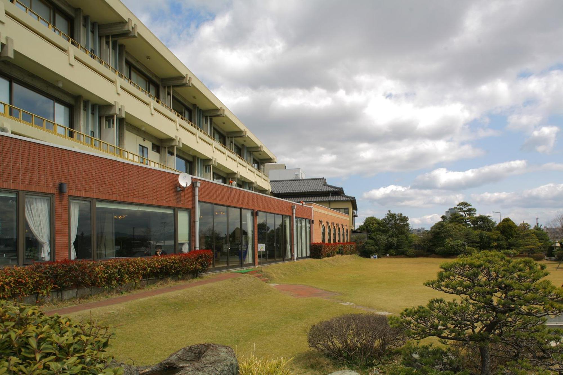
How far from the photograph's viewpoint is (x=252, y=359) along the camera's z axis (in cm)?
589

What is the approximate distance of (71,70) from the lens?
14359 mm

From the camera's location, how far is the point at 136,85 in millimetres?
19547

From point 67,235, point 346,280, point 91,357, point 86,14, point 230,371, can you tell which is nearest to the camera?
point 91,357

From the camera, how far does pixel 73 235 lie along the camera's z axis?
11.5m

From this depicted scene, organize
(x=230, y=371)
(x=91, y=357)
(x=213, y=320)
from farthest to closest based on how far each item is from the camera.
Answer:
(x=213, y=320) → (x=230, y=371) → (x=91, y=357)

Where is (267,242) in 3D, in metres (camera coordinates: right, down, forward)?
(-0.86, 3.40, 24.69)

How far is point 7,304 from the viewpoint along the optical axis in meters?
3.87

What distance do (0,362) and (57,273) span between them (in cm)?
799

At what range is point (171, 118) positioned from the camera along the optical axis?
70.8ft

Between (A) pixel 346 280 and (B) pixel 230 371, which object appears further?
(A) pixel 346 280

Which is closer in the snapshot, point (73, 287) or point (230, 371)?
point (230, 371)

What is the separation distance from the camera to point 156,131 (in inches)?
813

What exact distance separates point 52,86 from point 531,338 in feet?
53.2

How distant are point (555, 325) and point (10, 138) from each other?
42.7 ft

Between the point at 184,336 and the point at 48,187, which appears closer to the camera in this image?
the point at 184,336

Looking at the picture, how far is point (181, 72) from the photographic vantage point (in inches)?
898

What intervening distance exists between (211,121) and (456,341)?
88.3ft

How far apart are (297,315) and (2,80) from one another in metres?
12.0

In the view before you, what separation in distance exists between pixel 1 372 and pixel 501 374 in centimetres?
546

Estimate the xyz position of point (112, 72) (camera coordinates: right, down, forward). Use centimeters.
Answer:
(-702, -476, 1661)

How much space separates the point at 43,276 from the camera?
9.60 metres

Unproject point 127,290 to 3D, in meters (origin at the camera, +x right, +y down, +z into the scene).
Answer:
(-4.65, 3.11, 12.12)
